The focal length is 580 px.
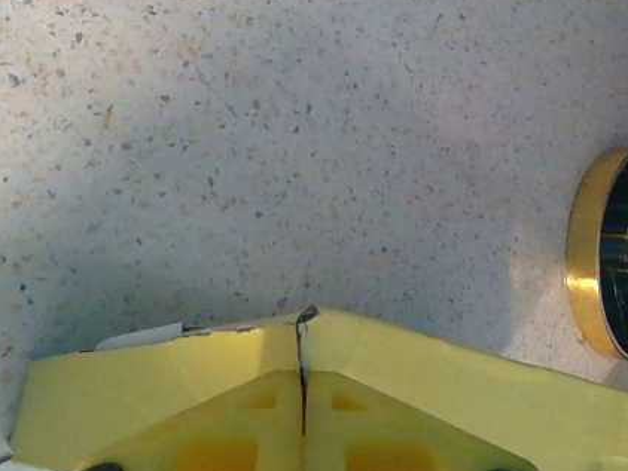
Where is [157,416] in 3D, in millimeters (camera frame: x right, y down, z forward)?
(-35, 40, 129)

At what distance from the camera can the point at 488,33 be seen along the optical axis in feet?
1.07

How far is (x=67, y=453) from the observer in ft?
0.50

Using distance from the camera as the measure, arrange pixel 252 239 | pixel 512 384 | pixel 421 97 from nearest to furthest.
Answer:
pixel 512 384 < pixel 252 239 < pixel 421 97

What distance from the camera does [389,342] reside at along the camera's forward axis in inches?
4.34

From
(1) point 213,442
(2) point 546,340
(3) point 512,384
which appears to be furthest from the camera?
(2) point 546,340

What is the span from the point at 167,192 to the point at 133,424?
0.10 meters

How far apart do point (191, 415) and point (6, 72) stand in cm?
14.9

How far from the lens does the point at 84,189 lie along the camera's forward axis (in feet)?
0.64

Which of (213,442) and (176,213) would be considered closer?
(213,442)

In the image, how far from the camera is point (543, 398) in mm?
143

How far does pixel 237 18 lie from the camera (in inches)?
8.86

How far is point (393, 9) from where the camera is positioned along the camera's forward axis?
27.8cm

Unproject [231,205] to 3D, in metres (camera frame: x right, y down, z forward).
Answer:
(-0.033, -0.012, 0.230)

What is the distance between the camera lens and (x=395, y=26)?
279 mm

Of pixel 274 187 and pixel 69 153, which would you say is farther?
pixel 274 187

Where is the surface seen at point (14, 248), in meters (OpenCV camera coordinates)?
(-0.096, 0.004, 0.182)

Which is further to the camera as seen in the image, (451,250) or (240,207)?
(451,250)

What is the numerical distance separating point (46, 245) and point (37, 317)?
23mm

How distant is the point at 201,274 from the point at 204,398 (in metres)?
0.11

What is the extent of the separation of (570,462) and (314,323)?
9.1 cm

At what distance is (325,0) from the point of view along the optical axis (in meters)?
0.25

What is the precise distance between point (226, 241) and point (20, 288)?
77mm
